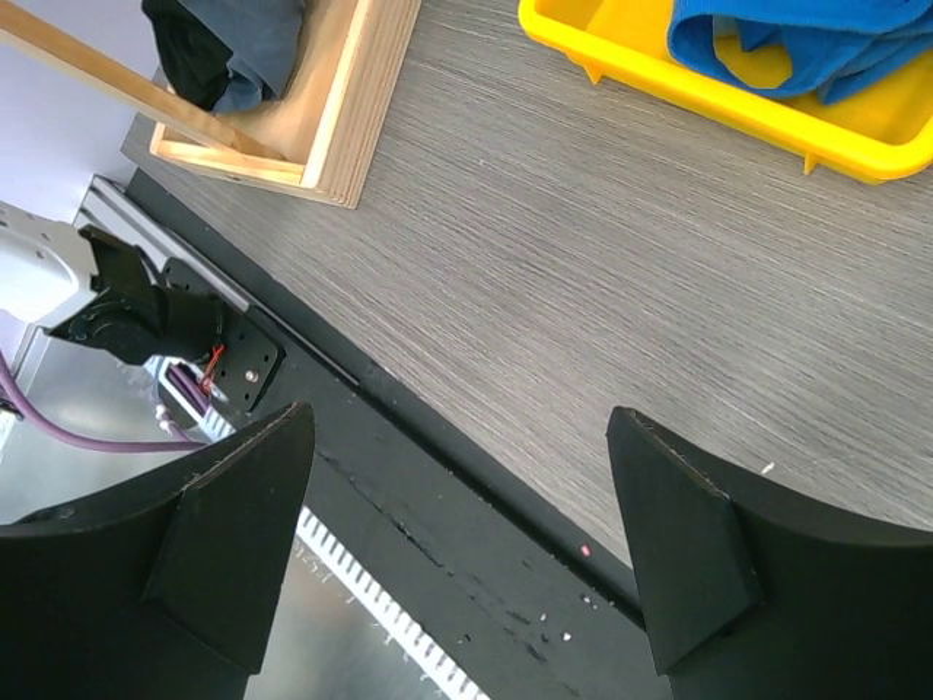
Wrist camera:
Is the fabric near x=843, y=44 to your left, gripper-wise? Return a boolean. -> False
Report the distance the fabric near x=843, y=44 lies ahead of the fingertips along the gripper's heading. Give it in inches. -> ~8.5 in
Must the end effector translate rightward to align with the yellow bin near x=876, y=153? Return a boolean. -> True
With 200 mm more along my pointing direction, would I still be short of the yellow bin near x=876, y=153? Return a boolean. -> False
